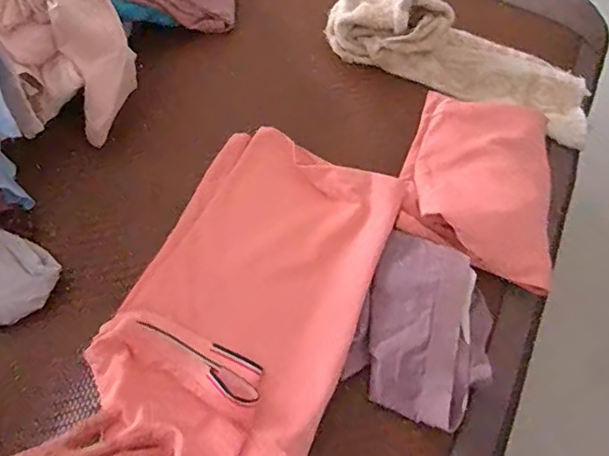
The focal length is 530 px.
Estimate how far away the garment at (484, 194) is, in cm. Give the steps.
Opposite edges: (509, 104), (511, 283)
True span ~ 22.1 cm
Span in pixels = sqrt((511 - 509)**2 + (283 - 104)**2) = 179 px
Depth = focal length * true span / span in pixels = 530 * 22.1 / 179 = 65.4 cm
